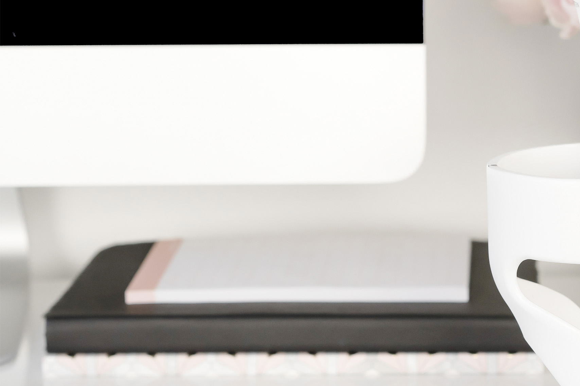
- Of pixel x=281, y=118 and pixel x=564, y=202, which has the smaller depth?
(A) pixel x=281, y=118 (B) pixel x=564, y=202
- (B)
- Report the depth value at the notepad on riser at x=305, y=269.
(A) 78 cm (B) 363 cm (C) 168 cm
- (A)
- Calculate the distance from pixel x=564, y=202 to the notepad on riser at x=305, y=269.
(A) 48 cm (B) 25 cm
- (B)
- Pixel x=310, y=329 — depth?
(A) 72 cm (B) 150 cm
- (A)
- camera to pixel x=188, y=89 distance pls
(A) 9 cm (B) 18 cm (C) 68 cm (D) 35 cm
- (C)
